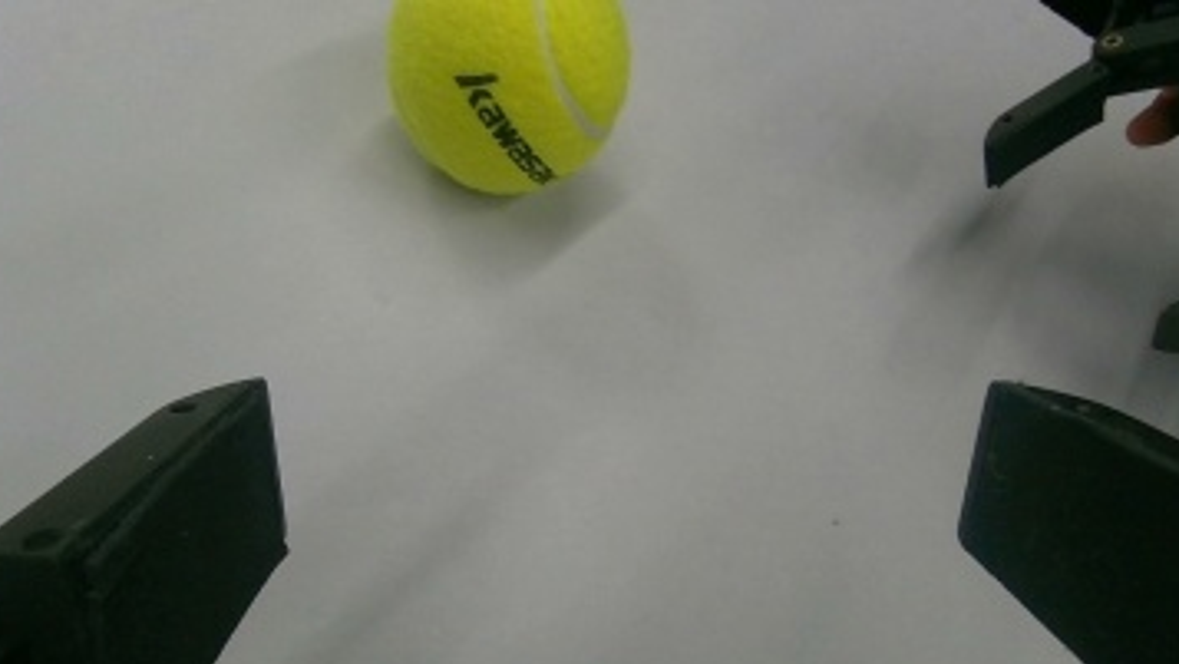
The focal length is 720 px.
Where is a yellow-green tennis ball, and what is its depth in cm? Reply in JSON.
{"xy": [506, 67], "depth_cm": 16.8}
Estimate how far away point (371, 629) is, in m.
0.156
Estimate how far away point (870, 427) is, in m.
0.221
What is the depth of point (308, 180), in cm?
20.4
